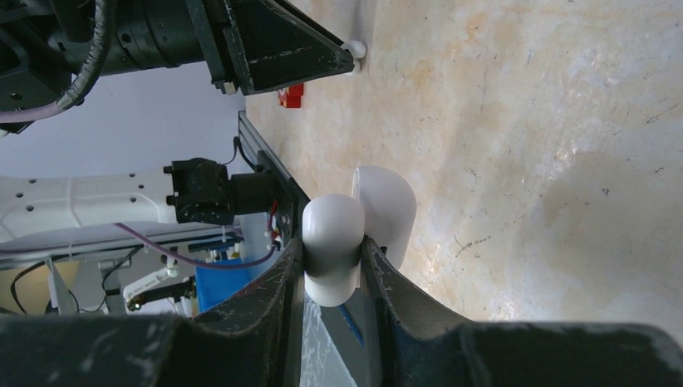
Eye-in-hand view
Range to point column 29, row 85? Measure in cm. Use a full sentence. The scene depth at point column 29, row 85 is 24.3 cm.
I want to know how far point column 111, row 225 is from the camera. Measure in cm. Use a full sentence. Point column 111, row 225 is at a depth of 77.1 cm.
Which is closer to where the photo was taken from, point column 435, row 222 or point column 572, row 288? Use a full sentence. Between point column 572, row 288 and point column 435, row 222, the nearer to the camera turns out to be point column 572, row 288.
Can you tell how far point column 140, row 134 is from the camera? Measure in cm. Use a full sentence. From where the picture was taken, point column 140, row 134 is about 72.3 cm away.
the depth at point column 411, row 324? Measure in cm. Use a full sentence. The camera sees point column 411, row 324 at a depth of 6.7 cm.
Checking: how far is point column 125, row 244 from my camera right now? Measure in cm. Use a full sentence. The depth of point column 125, row 244 is 79.4 cm.
